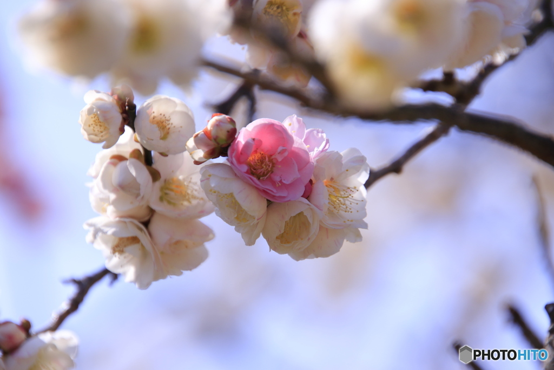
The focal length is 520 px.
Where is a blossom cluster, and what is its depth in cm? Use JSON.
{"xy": [144, 186], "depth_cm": 14.3}
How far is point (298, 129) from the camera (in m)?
0.148
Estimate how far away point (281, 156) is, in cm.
13.6
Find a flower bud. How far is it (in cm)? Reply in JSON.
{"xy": [101, 118], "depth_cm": 13.9}
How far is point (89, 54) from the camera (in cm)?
8.6
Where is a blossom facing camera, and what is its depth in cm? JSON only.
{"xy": [271, 160], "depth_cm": 13.8}
